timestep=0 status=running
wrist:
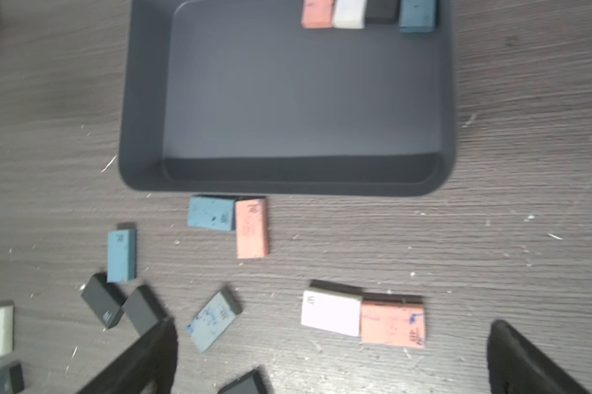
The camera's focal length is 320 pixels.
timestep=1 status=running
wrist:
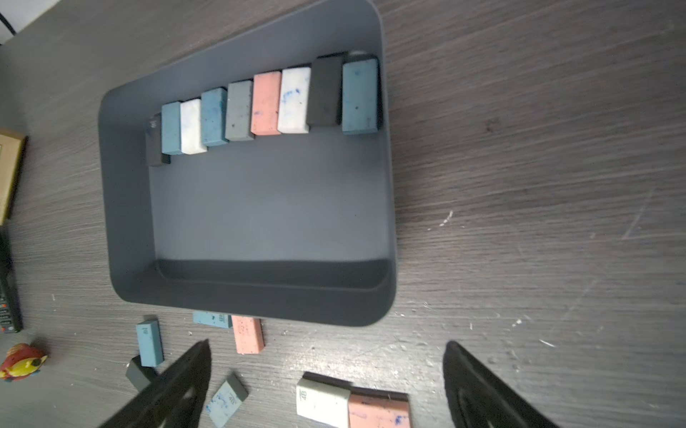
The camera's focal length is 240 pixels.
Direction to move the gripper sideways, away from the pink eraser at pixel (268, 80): right.
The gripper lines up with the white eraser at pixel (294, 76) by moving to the left.
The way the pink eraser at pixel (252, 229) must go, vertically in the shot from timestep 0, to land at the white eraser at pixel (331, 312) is down.
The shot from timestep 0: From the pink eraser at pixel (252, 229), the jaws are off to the right as seen in the photo.
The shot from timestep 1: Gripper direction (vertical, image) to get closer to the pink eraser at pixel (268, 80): up.
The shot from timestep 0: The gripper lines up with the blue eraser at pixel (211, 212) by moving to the left.
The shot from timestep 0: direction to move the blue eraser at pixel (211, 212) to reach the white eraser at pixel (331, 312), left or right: right
